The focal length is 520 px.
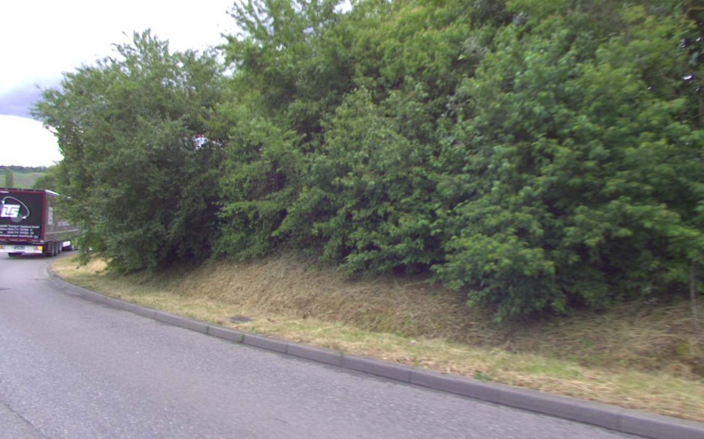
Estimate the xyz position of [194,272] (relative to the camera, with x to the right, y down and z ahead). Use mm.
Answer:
(-4002, 1313, 13193)

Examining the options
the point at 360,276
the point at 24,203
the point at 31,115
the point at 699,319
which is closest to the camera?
the point at 699,319

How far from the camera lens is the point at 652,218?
218 inches

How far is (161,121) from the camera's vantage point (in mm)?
12972

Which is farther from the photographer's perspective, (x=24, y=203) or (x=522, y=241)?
(x=24, y=203)

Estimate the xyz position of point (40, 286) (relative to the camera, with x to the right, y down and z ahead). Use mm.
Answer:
(-9548, 2006, 15814)

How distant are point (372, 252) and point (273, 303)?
204cm

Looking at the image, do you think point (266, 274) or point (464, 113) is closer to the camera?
point (464, 113)

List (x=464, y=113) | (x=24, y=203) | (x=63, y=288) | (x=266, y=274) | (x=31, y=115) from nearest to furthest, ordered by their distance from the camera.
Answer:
1. (x=464, y=113)
2. (x=266, y=274)
3. (x=31, y=115)
4. (x=63, y=288)
5. (x=24, y=203)

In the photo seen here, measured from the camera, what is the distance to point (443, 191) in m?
8.06

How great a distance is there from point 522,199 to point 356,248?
4.38 metres

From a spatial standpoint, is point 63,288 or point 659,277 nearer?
point 659,277

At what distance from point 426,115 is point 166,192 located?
7109mm

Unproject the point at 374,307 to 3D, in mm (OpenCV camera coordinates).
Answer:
(343, 1334, 8155)

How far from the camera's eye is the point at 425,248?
26.9ft

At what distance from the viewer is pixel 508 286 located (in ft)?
20.8

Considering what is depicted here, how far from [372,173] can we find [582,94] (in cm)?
325

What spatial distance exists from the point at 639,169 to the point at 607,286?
1.37 meters

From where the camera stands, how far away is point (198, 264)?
538 inches

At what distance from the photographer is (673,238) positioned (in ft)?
19.6

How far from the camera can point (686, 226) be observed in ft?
17.6

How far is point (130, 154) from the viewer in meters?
11.5

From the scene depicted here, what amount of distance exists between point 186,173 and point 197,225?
1462mm
